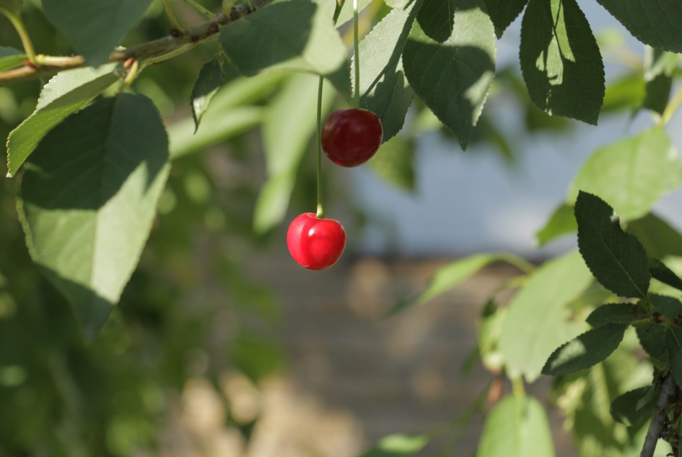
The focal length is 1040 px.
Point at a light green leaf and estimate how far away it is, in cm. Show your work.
Location: (95, 202)
Edges: (85, 335), (118, 95)
Size in pixels = √((118 − 85)² + (335 − 95)²) = 242 px
Actual size ≈ 7.3 cm
Depth = focal length × actual size / size in pixels = 1040 × 7.3 / 242 = 31.4 cm
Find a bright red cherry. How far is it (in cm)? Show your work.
Location: (351, 136)
Edges: (324, 152), (378, 119)
Size in pixels = √((378 − 324)² + (152 − 119)²) = 63 px
Actual size ≈ 1.9 cm
Depth = focal length × actual size / size in pixels = 1040 × 1.9 / 63 = 31.4 cm
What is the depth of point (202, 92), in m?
0.312
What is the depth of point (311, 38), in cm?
26.6
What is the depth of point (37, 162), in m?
0.312
